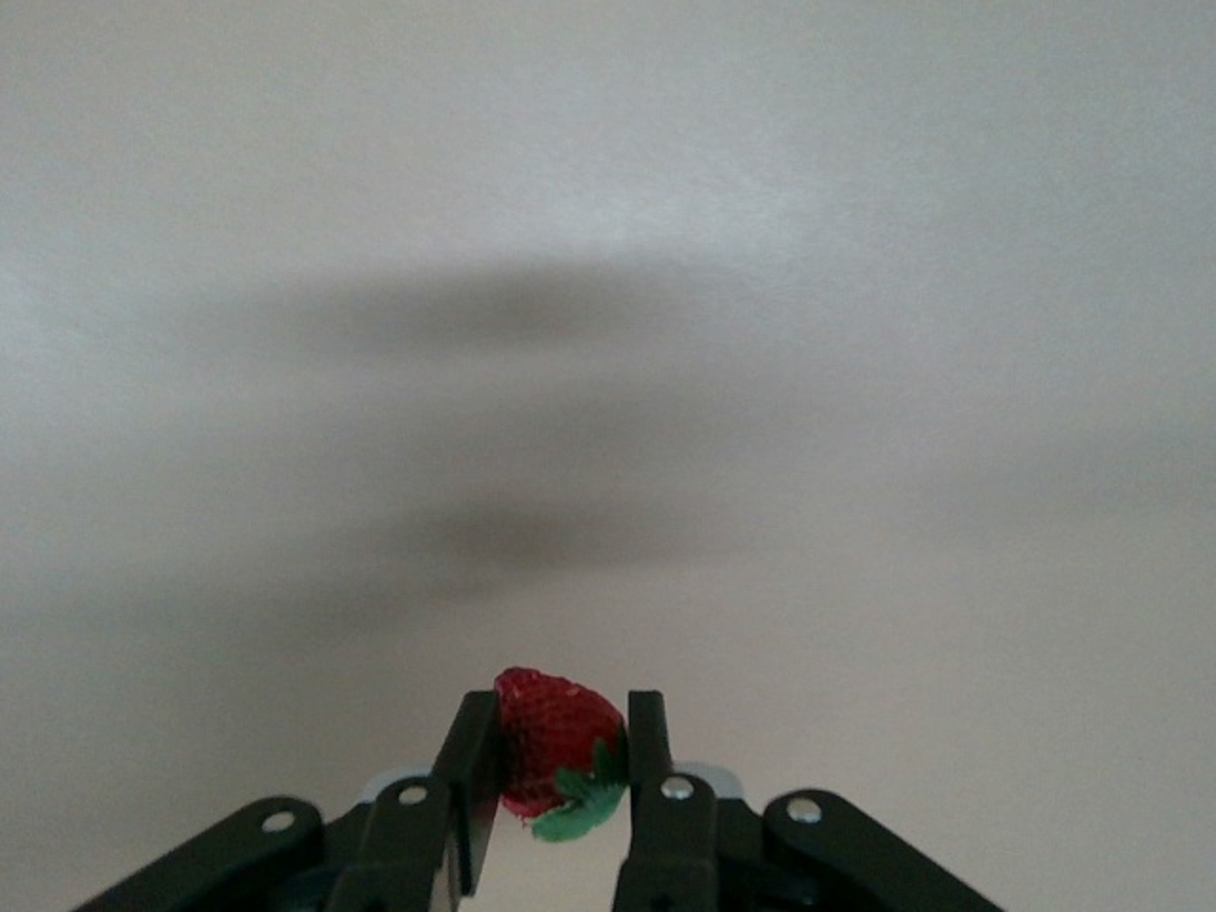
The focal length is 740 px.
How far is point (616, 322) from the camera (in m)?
0.302
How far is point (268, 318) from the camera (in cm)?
30.0
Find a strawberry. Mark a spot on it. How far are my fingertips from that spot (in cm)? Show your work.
Where the fingertips would meet: at (564, 726), depth ≈ 16.4 cm
Strawberry: at (563, 732), depth ≈ 15.3 cm
Forward = object depth - fingertip depth = 15.3 - 16.4 = -1.1 cm
Right of the fingertips ≈ 0.0 cm
Down from the fingertips ≈ -0.3 cm
Straight-line distance = √(forward² + right² + down²) = √((-1.1)² + 0.0² + (-0.3)²) = 1.1 cm
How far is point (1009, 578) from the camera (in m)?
0.331
